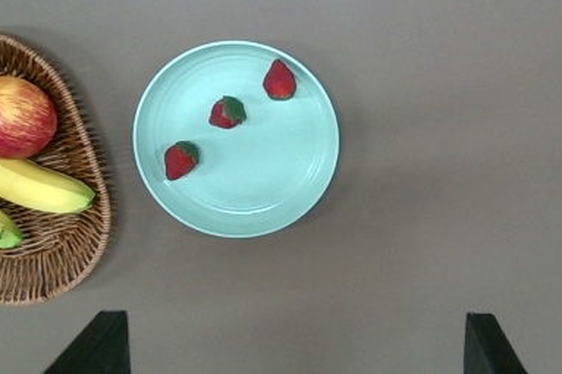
(1) What move in the gripper's own frame would carry the fingertips to the red strawberry seen at (279, 82)?
(1) left: 43 millimetres / up: 55 millimetres / forward: 382 millimetres (2) left: 43 millimetres / down: 55 millimetres / forward: 382 millimetres (3) right: 43 millimetres / down: 55 millimetres / forward: 382 millimetres (4) right: 43 millimetres / up: 55 millimetres / forward: 382 millimetres
Solution: 1
(2) How far away from the fingertips is the mint-green plate seen at (263, 173)?
(1) 140 millimetres (2) 418 millimetres (3) 81 millimetres (4) 241 millimetres
Solution: 2
